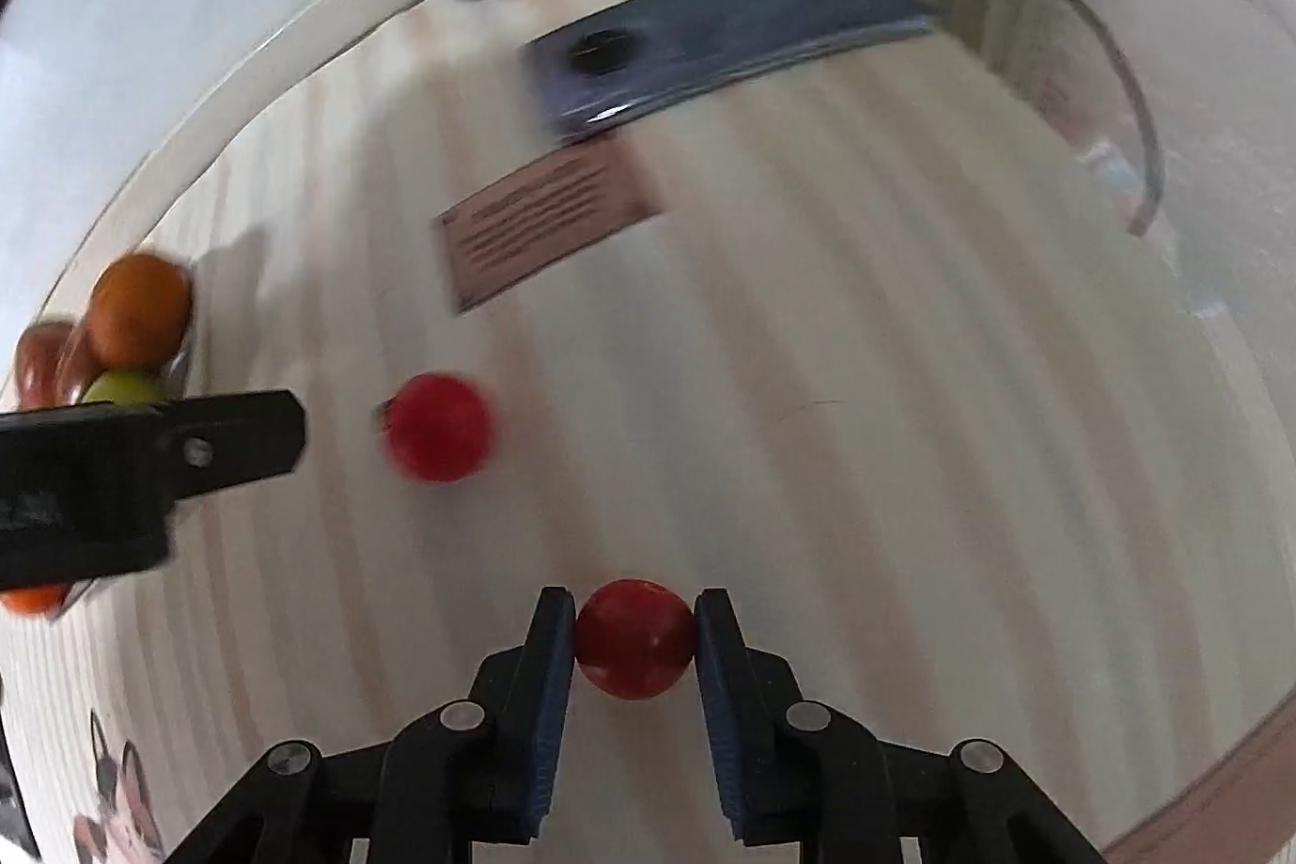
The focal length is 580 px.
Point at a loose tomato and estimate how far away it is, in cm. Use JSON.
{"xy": [437, 428], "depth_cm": 14.8}
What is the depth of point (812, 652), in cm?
12.9
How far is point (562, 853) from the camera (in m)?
0.133
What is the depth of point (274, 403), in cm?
10.3
